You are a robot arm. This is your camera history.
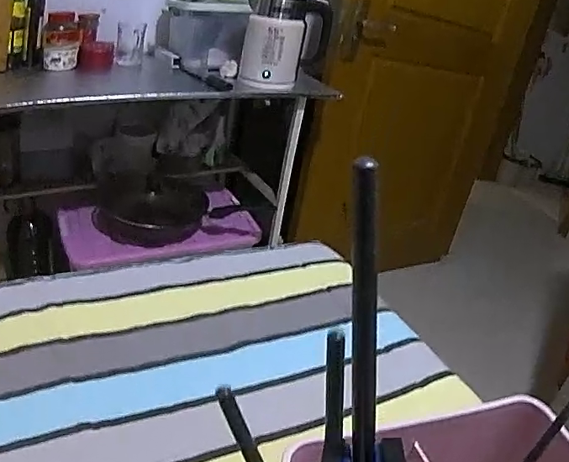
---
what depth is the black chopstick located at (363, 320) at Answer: 0.09 meters
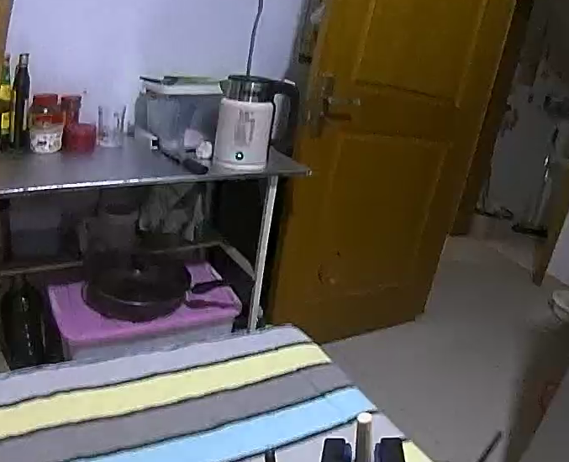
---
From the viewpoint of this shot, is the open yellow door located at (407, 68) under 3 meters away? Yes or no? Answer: Yes
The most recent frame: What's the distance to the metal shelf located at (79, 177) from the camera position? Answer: 1.15 meters
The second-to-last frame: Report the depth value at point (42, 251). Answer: 1.44 meters
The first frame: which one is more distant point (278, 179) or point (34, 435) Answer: Point (278, 179)
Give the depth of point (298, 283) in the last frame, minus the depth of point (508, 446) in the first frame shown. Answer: 1.48 meters
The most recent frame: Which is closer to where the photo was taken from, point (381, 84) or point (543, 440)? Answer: Point (543, 440)
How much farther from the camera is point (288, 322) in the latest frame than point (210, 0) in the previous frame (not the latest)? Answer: 0.49 meters
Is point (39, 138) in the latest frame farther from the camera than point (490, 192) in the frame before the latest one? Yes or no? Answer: No
